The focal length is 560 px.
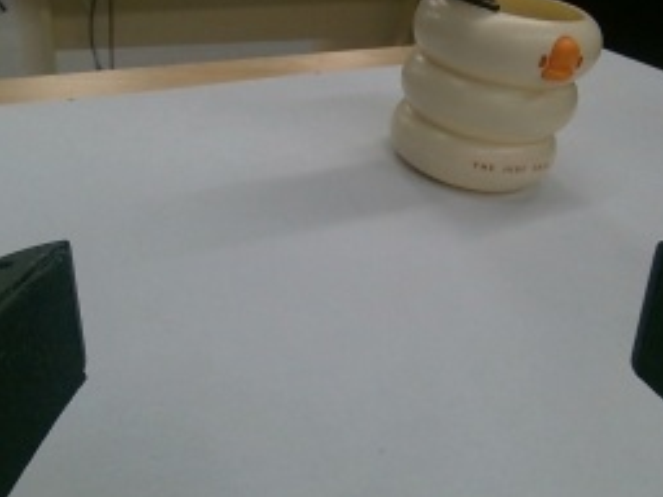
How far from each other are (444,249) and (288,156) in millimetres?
117

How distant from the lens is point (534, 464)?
0.193 metres

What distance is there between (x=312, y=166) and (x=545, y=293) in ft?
0.491

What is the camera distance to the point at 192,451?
17.5 cm

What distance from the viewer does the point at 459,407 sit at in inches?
8.19

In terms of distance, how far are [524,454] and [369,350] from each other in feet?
0.216

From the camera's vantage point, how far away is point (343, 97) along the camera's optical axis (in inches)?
17.34

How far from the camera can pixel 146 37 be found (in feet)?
4.905

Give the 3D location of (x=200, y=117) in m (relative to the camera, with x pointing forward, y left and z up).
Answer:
(0.374, 0.088, 0.088)

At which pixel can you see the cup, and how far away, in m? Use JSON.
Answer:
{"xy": [498, 97], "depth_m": 0.305}

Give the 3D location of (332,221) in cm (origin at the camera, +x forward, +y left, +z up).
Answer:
(29.7, 0.0, 1.4)

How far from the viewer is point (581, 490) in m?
0.188

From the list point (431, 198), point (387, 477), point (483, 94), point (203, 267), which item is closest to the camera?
point (387, 477)

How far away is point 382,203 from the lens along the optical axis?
1.046 ft

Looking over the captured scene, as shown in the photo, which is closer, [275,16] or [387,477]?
[387,477]

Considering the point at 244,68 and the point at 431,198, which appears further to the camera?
the point at 244,68

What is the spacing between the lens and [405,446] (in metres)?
0.190
